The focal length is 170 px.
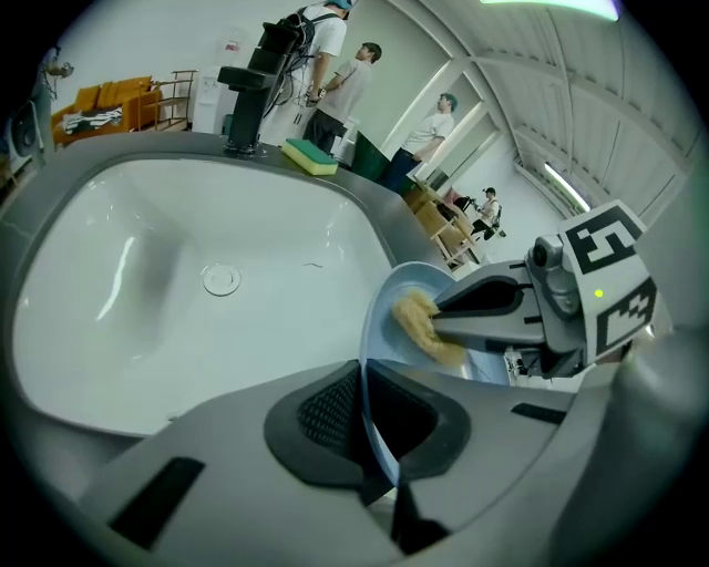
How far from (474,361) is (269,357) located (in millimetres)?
282

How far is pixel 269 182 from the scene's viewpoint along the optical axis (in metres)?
0.223

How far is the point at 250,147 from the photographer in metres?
0.192

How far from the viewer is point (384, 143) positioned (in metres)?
2.364

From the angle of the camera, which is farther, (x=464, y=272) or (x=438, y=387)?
(x=464, y=272)

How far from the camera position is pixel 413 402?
0.064 metres

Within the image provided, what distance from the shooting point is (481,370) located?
175 millimetres

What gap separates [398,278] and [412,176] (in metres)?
3.125

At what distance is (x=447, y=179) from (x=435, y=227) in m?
1.888

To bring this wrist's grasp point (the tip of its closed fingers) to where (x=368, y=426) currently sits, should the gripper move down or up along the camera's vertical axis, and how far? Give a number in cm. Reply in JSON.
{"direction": "down", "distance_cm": 5.1}

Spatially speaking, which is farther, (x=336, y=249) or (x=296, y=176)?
(x=336, y=249)

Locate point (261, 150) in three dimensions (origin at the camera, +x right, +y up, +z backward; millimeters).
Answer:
(-159, 222, -218)

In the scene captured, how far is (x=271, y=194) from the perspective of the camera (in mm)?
235

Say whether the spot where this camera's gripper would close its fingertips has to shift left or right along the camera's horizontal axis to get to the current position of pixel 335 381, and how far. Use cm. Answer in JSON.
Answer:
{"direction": "left", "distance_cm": 1.9}

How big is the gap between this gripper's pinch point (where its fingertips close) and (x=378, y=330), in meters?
0.039

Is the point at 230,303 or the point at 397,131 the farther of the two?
the point at 397,131

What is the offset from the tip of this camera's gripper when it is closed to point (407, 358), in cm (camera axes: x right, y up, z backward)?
(4.1, -2.2, -4.0)

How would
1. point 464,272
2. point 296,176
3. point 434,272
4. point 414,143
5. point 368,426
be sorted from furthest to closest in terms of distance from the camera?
point 414,143
point 464,272
point 296,176
point 434,272
point 368,426

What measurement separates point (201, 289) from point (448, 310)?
0.341m

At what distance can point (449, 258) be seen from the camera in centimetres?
163.9

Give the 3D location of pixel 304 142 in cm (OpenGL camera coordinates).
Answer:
(-9.9, 26.4, -25.7)

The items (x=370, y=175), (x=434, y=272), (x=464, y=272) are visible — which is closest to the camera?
(x=434, y=272)

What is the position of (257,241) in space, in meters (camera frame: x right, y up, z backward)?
(-0.173, 0.068, -0.265)

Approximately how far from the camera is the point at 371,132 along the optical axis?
2.164 m

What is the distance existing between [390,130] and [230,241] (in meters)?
3.205

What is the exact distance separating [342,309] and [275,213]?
0.203 m

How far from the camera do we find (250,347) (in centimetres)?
20.9
